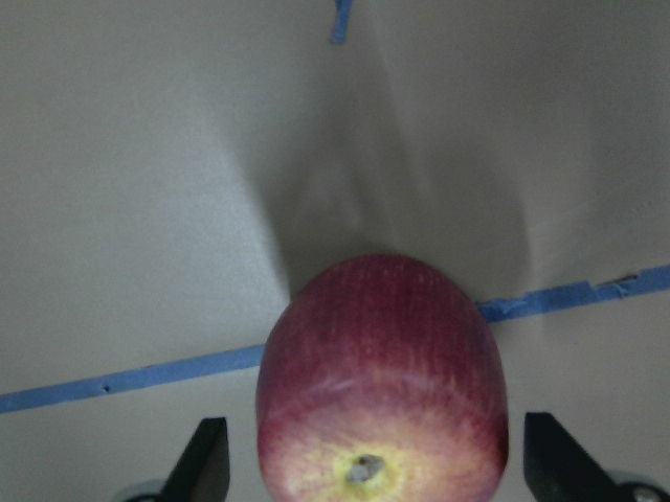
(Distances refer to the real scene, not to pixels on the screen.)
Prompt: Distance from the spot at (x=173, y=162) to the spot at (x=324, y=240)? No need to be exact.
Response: Best guess: 54 mm.

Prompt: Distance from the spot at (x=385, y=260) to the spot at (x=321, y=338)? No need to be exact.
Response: Best guess: 39 mm.

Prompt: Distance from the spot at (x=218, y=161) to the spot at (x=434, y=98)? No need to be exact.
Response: Best guess: 68 mm.

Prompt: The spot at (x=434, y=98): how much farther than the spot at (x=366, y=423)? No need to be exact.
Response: My estimate is 26 mm.

